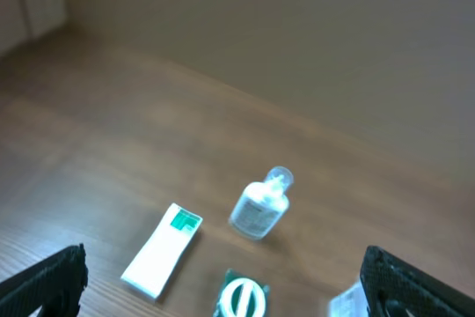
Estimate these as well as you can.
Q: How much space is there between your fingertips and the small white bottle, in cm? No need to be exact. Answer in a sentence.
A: The fingertips are 29 cm from the small white bottle.
